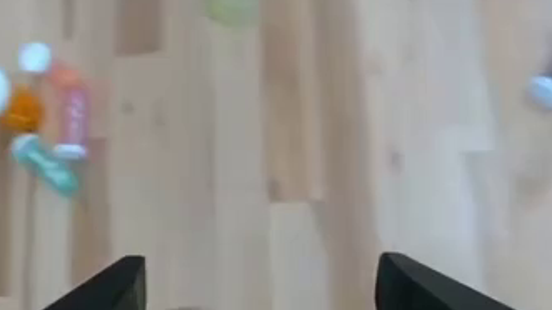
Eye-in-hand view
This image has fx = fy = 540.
Q1. Give me the range from the camera to the surface at 367,57. Use mm. Roughly is fine. Reply in plain English.
A1. The surface at 367,57 lies at roughly 458mm from the camera.

Q2. Give me the range from the camera to the surface at 154,90. Use mm. Roughly is fine. Reply in plain English.
A2. The surface at 154,90 lies at roughly 475mm from the camera.

Q3. Give me the range from the camera to the surface at 149,270. Use mm. Roughly is fine. Reply in plain English.
A3. The surface at 149,270 lies at roughly 436mm from the camera.

